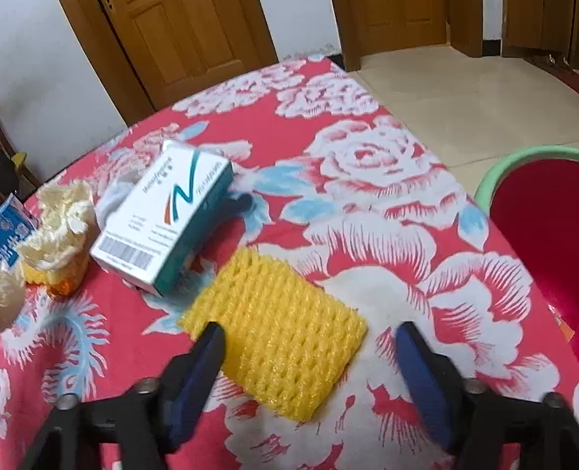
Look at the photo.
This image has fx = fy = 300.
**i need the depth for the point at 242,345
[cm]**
13 cm

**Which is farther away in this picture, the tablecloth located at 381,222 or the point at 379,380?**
the tablecloth located at 381,222

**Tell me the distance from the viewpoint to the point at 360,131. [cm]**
22 cm

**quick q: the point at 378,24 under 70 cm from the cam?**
no

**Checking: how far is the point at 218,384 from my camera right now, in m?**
0.13 m

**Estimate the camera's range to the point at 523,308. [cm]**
11 cm

